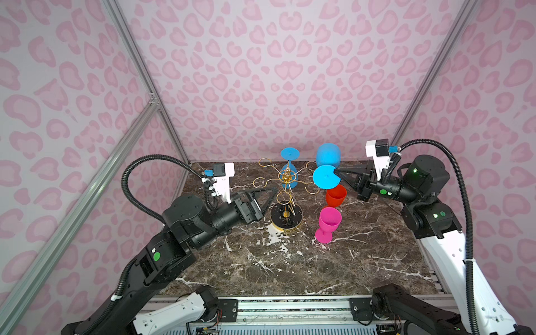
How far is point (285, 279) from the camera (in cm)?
82.0
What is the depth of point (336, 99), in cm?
98.7
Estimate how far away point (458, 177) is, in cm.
45.6
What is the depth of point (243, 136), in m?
1.136
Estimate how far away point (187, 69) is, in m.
0.874
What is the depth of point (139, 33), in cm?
77.4
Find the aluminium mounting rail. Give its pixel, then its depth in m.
(283, 309), 0.762 m
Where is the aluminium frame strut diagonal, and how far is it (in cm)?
(67, 228), 53.2 cm
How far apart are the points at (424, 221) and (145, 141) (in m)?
1.021
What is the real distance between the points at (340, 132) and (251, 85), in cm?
52.5
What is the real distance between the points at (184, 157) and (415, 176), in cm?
113.8
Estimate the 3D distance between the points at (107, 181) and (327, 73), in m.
0.919
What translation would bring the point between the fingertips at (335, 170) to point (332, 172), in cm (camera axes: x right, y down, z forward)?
-0.7, 0.6, 0.3
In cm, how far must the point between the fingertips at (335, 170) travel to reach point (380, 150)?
12.6
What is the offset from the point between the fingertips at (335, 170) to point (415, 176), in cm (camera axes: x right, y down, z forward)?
13.7, 1.7, -11.7
